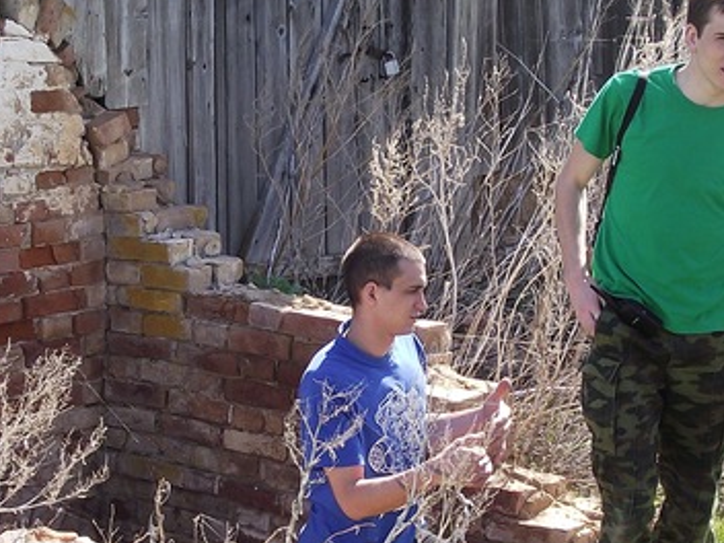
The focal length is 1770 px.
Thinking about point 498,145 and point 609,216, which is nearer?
point 609,216

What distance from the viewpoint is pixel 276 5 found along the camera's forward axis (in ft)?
25.7

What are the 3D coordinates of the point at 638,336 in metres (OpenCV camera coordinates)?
(0.73, 0.17, 4.66)

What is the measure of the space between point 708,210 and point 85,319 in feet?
9.82

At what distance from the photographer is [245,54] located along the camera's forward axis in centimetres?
771

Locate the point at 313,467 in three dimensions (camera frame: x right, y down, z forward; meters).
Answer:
(-0.13, 0.55, 4.89)

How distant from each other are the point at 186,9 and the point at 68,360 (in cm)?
160

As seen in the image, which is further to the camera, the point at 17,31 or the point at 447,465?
the point at 17,31

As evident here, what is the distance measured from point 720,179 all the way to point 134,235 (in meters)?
2.87

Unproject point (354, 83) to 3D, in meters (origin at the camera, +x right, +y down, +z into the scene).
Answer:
(-0.03, -0.84, 8.00)

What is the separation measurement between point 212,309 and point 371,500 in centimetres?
207

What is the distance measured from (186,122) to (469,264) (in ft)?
5.50

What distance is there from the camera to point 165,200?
22.9ft

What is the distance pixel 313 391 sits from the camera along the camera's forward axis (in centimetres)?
485

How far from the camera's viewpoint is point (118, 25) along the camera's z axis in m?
6.87

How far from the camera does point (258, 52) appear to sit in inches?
306

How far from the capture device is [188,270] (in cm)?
670

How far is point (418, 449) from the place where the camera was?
4866mm

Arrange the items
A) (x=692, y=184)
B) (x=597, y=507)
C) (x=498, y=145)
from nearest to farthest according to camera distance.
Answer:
(x=692, y=184) < (x=597, y=507) < (x=498, y=145)

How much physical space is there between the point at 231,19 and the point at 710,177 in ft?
11.5

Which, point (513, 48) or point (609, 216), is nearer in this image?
point (609, 216)

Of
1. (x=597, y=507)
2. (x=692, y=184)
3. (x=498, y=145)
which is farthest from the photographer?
(x=498, y=145)

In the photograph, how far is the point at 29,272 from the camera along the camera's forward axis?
6.59 meters
